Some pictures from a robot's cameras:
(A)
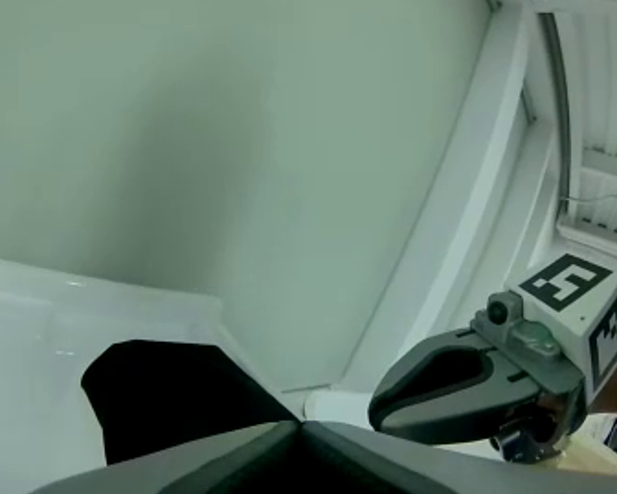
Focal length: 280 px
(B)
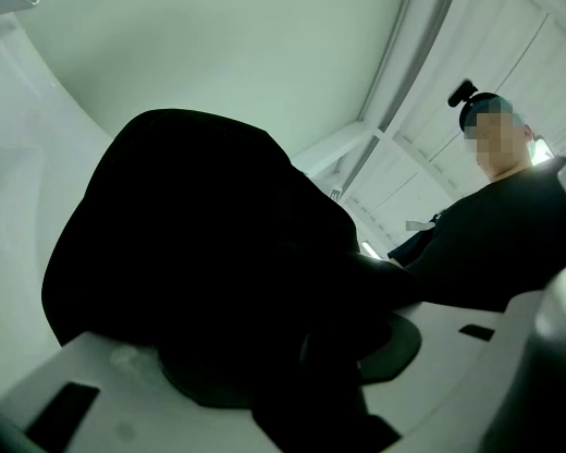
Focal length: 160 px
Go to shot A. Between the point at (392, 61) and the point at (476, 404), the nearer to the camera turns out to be the point at (476, 404).
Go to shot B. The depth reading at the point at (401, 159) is 156.3 cm.
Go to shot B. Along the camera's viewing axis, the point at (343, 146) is 129.9 cm out.
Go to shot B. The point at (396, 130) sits 123.5 cm from the camera.
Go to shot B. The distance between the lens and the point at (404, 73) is 77.6 cm.
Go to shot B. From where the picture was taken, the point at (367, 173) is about 206.2 cm away.
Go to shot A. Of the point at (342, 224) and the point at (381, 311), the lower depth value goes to the point at (342, 224).
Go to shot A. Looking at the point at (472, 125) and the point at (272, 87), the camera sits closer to the point at (272, 87).
